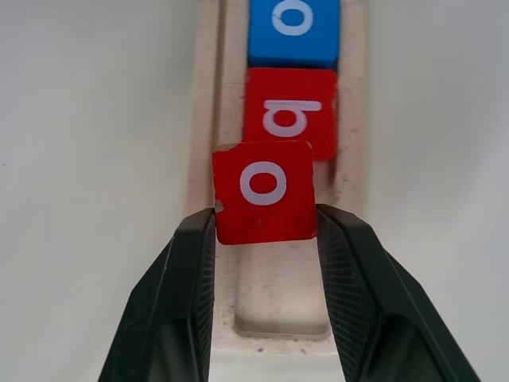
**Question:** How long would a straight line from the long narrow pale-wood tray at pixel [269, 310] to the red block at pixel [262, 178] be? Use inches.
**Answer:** 1.9 inches

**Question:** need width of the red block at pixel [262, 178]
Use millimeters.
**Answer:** 30 millimeters

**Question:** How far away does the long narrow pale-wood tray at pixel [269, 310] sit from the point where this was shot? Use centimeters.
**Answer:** 11.1 centimeters

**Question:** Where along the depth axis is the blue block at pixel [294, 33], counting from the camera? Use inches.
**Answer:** 4.4 inches

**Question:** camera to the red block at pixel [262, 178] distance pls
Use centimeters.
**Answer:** 9.6 centimeters

